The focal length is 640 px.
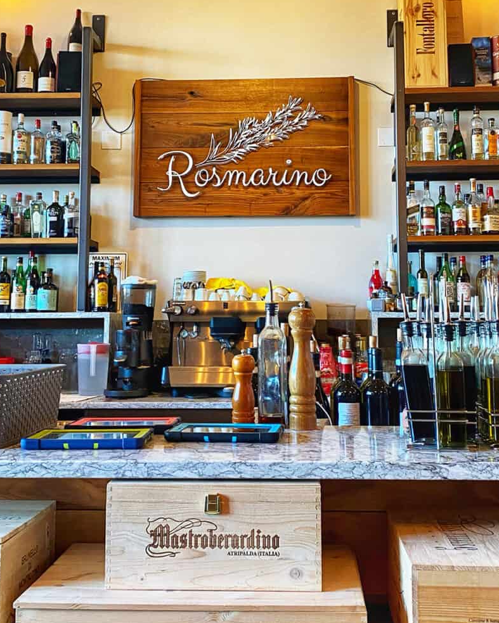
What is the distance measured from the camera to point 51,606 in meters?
1.11

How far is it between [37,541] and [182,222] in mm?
2669

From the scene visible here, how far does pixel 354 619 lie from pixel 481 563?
0.23 metres

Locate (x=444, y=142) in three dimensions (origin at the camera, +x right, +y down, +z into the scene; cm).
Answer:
(106, -92, 352)

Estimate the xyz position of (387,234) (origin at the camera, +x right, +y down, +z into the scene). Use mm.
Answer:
(784, -443, 3687)

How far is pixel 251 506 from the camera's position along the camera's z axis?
1.18 metres

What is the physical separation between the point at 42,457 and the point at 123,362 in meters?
1.98

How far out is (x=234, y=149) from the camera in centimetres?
371

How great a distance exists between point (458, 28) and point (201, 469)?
3.31 m

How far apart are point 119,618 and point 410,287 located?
2.67 metres

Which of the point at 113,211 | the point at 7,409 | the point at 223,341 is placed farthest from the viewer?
the point at 113,211

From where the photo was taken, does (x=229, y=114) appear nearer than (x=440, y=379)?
No

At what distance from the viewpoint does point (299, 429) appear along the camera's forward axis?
1553 millimetres

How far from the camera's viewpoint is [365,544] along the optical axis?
144 cm

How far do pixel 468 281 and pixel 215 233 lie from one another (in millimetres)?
1438

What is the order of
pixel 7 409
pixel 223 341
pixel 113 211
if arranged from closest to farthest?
pixel 7 409
pixel 223 341
pixel 113 211

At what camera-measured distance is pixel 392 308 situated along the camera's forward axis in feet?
11.1

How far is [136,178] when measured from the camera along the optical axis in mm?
3715

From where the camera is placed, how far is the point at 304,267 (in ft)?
12.2

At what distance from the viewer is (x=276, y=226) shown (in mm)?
3737

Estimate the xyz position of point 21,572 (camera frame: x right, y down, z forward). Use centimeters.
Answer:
(-43, 50, 121)

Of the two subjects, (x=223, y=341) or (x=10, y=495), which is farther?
(x=223, y=341)

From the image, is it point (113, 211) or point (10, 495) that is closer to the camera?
point (10, 495)
